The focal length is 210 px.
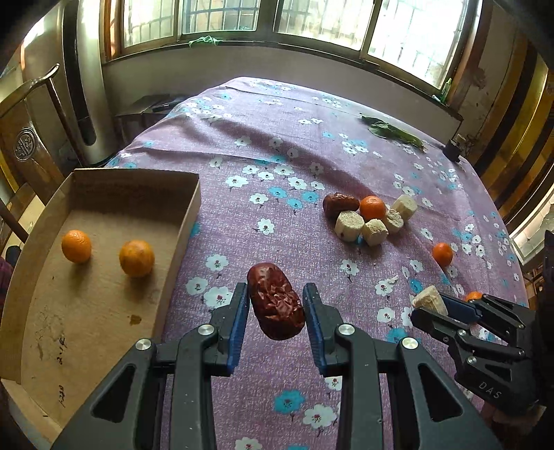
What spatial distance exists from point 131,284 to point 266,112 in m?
0.415

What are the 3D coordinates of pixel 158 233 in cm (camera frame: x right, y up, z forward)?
(-12.0, 0.0, 19.4)

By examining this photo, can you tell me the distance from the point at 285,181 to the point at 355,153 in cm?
17.8

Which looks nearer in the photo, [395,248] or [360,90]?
[395,248]

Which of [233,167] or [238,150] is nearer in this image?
[233,167]

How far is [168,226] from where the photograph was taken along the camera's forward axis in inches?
7.89

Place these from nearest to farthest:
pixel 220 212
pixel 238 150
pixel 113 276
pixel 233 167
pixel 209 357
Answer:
pixel 209 357, pixel 113 276, pixel 220 212, pixel 233 167, pixel 238 150

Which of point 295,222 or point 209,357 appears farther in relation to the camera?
point 295,222

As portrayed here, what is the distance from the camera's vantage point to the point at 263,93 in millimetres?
492

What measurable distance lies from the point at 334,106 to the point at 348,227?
471 millimetres

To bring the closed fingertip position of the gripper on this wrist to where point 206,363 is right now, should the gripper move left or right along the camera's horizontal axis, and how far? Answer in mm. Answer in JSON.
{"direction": "left", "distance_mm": 26}

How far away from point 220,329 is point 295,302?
4.4 centimetres

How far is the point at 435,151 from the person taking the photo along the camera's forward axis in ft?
1.604

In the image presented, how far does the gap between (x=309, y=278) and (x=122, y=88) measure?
197.8 centimetres

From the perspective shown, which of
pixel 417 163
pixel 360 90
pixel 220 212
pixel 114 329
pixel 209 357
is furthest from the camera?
pixel 360 90

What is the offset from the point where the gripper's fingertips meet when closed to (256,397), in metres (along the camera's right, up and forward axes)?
(-0.016, -0.094, 0.001)

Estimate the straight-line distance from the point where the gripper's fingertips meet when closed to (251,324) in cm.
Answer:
6.0

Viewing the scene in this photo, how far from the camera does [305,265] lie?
8.24 inches

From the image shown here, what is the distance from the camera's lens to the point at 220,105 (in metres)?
0.412

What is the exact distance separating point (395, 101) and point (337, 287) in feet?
4.350

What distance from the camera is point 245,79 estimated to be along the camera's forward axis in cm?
54.6

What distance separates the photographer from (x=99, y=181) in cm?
19.6

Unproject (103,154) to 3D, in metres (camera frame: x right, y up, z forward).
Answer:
(-1.483, 0.678, 1.277)

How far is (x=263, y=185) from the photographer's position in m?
0.267

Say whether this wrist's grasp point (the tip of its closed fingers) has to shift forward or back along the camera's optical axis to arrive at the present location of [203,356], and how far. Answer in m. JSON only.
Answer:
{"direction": "back", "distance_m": 0.065}

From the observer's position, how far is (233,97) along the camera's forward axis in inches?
17.71

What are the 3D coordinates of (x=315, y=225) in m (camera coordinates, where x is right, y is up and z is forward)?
(0.045, 0.010, 0.241)
